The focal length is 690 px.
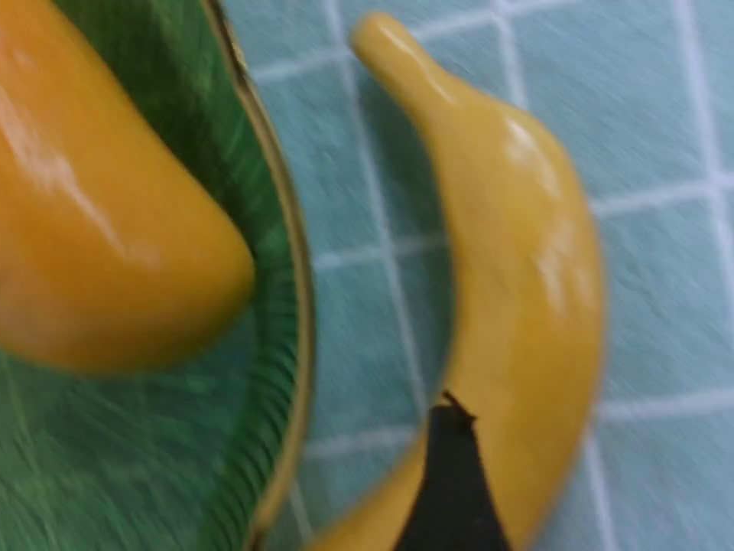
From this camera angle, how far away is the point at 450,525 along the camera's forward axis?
0.281ft

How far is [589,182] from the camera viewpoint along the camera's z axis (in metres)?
0.185

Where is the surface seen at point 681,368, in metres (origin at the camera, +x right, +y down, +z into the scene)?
(0.083, 0.025, 0.185)

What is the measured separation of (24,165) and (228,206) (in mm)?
57

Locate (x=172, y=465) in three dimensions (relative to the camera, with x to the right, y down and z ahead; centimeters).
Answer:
(-6.1, 5.9, 21.4)

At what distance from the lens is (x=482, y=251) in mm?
157

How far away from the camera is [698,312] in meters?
0.183

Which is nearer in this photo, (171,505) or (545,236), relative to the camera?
(545,236)

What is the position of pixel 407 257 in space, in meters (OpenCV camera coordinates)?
(0.011, -0.005, 0.195)

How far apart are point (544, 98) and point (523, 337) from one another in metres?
0.069

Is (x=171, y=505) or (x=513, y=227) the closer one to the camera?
(x=513, y=227)

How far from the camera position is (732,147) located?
178mm

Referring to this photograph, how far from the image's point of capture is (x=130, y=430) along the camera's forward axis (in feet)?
0.712

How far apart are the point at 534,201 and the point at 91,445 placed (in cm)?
15.9

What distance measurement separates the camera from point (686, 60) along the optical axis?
7.00 inches

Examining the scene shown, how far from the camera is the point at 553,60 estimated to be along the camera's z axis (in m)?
0.183

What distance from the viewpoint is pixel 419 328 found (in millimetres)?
197

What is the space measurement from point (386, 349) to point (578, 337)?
6.2 centimetres

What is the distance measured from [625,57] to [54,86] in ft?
0.455

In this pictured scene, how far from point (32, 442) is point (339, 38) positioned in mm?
162
